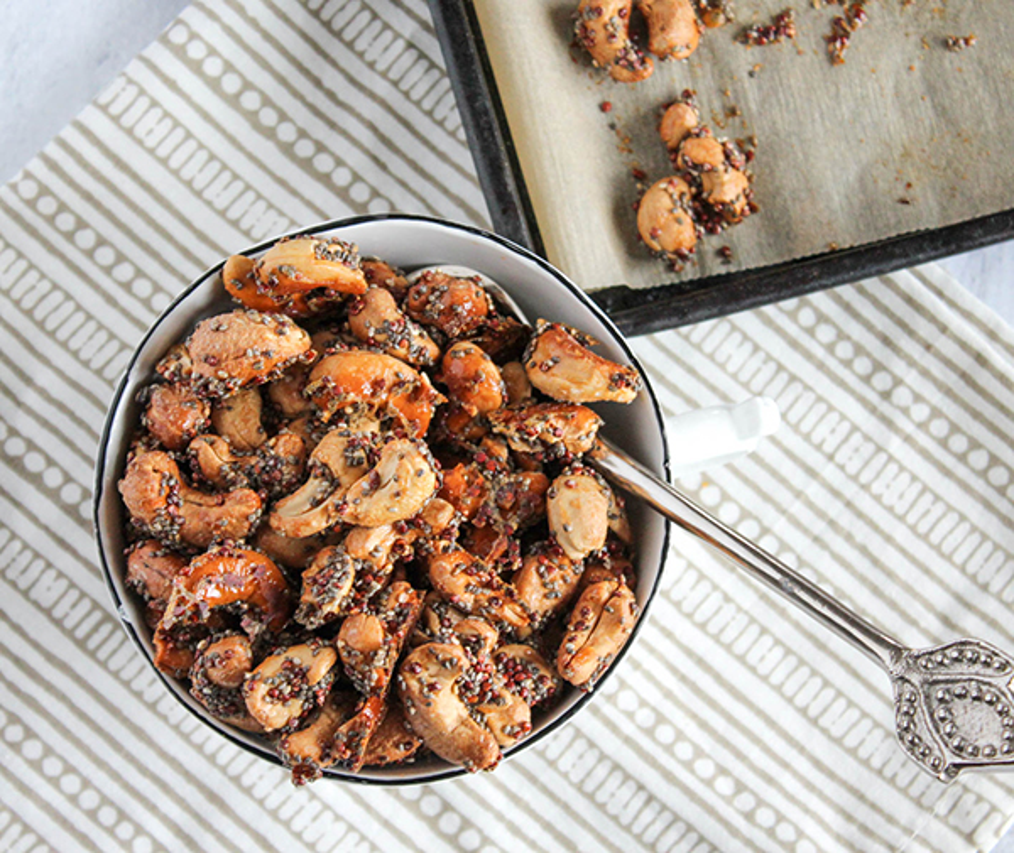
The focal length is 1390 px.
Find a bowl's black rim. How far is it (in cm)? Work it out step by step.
Position in the image: (325, 228)
Edge pixels: (132, 639), (614, 325)
Span in pixels = sqrt((614 - 132)**2 + (639 - 325)**2) = 575 px
Actual span ~ 11.1 cm
Depth = focal length * actual span / span in pixels = 1390 * 11.1 / 575 = 26.8 cm
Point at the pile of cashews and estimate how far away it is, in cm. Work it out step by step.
Position in the image: (377, 510)
Edge pixels: (225, 267), (519, 738)
Span in pixels = sqrt((519 - 225)**2 + (738 - 267)**2) = 555 px
Actual span ~ 10.6 cm
Depth = focal length * actual span / span in pixels = 1390 * 10.6 / 555 = 26.5 cm
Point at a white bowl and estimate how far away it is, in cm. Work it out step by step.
Position in the image: (409, 255)
Edge pixels: (95, 514), (632, 357)
Span in pixels = sqrt((632 - 95)**2 + (514 - 357)**2) = 559 px
Actual span ~ 11.4 cm
Depth = focal length * actual span / span in pixels = 1390 * 11.4 / 559 = 28.3 cm
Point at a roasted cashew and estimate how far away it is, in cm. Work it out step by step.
Position in the image: (183, 504)
Edge pixels: (120, 482), (254, 527)
Span in pixels = sqrt((254 - 120)**2 + (527 - 482)**2) = 141 px
Actual span ~ 2.7 cm
Depth = focal length * actual span / span in pixels = 1390 * 2.7 / 141 = 26.6 cm
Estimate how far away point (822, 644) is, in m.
0.351
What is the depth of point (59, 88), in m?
0.364
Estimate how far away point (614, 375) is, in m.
0.271
